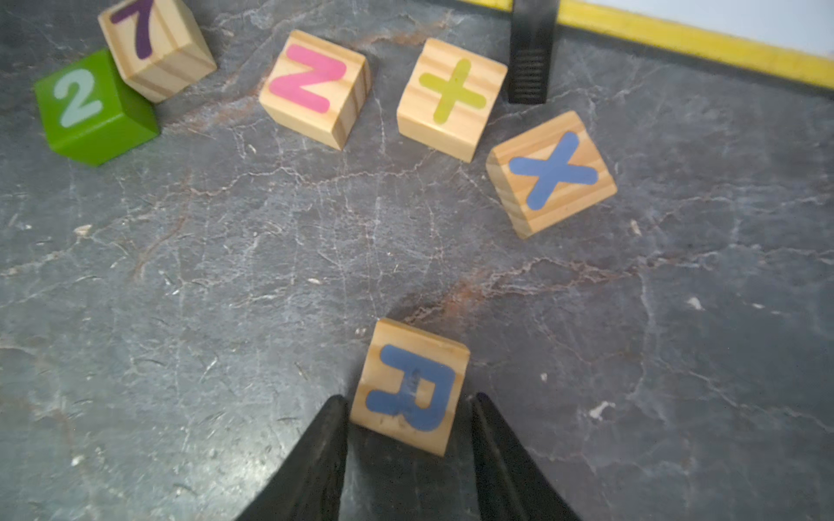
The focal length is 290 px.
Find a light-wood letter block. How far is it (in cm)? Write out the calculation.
Position in the image: (453, 87)
Edge pixels: (408, 82), (488, 114)
Size in the image = sqrt((488 - 408)^2 + (114 - 82)^2) = 86 px
Actual size ≈ 2.9 cm
Distance = focal length * actual size / size in the image = 290 * 2.9 / 86 = 9.8 cm
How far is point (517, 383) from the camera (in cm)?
9.9
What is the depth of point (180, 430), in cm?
10.4
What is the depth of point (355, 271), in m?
0.107
